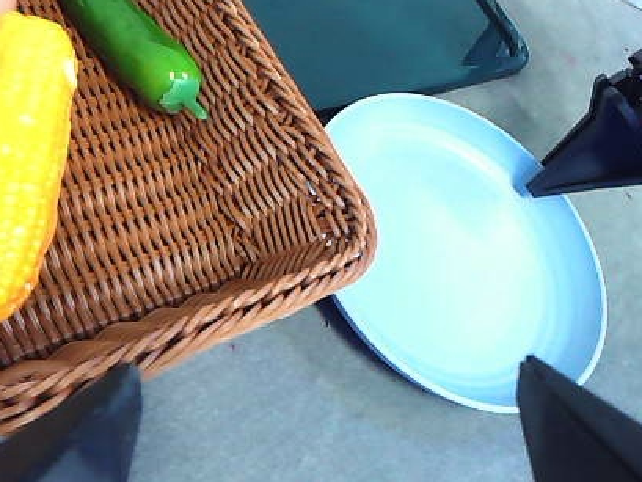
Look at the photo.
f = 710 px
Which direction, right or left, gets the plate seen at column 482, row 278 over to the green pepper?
Left

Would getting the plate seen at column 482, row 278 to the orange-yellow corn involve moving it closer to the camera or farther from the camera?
Closer

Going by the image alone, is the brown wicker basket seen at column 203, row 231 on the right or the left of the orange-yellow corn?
Right

